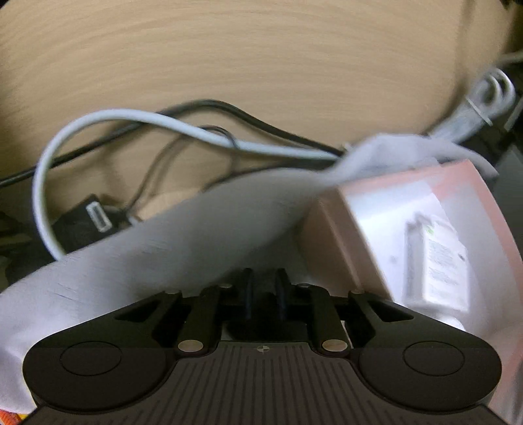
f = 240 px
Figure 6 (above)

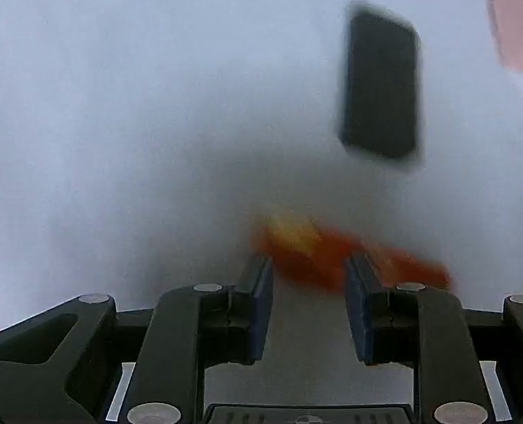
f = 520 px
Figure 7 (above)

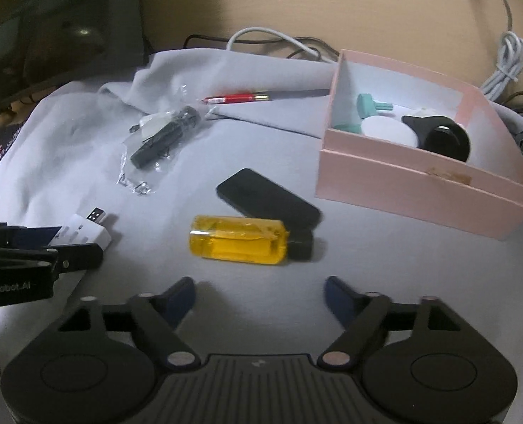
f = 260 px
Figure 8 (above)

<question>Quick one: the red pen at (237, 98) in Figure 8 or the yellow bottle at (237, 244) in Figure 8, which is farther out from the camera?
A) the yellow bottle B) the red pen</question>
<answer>B</answer>
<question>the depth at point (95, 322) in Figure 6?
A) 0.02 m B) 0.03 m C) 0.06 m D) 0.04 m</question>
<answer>C</answer>
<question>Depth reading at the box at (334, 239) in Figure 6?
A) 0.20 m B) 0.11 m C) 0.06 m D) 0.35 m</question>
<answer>B</answer>
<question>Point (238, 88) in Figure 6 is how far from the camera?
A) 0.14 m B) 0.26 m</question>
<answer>A</answer>
